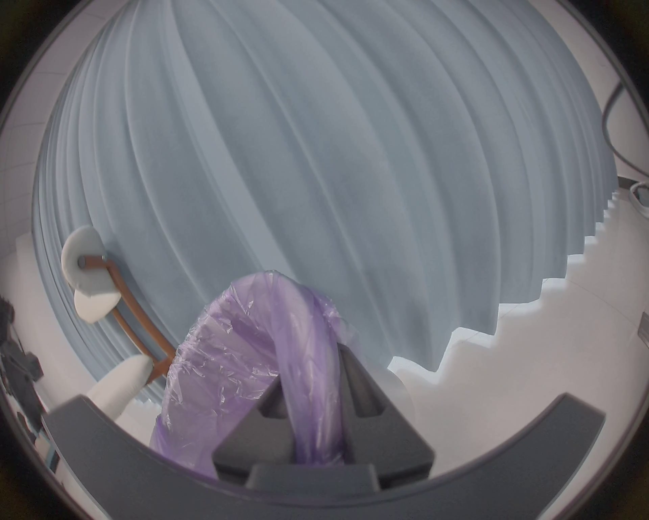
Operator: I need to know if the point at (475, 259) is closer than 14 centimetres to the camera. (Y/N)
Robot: N
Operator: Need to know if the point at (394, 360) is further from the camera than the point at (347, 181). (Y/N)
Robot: Y
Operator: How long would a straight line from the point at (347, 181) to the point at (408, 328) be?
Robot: 34.7 centimetres
